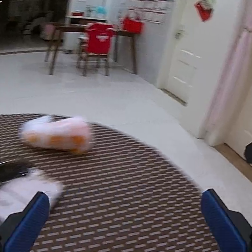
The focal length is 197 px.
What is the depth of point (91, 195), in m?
0.239
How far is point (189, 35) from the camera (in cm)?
227.3
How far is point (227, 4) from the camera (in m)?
1.214
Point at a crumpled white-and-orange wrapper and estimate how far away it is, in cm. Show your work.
Location: (56, 137)
Edge pixels: (54, 149), (58, 119)
Apparent size = sqrt((58 - 54)**2 + (149 - 119)**2) = 30 px
Real size ~ 4.5 cm
Depth = focal length * real size / apparent size = 197 * 4.5 / 30 = 29.6 cm
